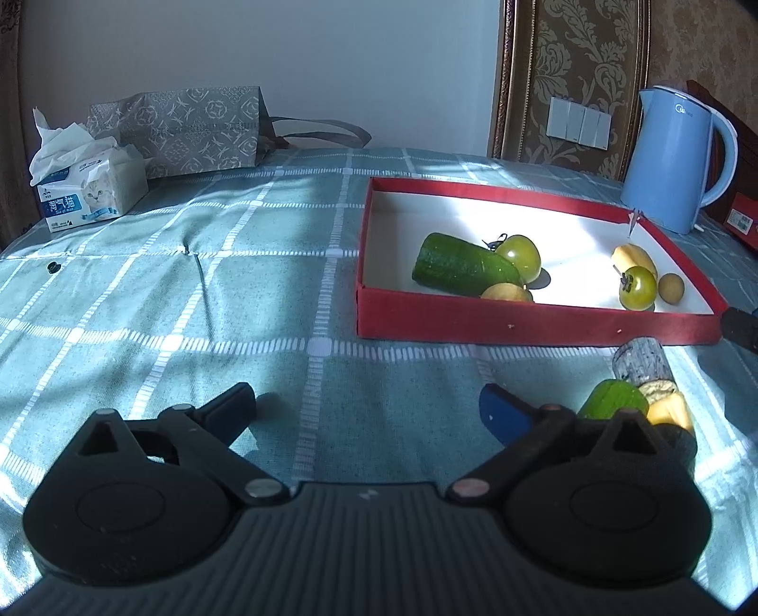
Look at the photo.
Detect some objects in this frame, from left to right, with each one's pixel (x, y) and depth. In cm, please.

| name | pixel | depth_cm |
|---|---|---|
| gray patterned bag | [198, 130] | 41.0 |
| green cucumber piece | [447, 263] | 20.8 |
| yellow potato piece | [506, 291] | 18.6 |
| green tomato | [519, 250] | 22.4 |
| red and white box | [576, 240] | 30.6 |
| green cucumber piece | [609, 395] | 12.6 |
| yellow potato piece | [626, 256] | 24.9 |
| green tomato | [638, 288] | 20.7 |
| gray cylindrical vegetable piece | [641, 361] | 14.6 |

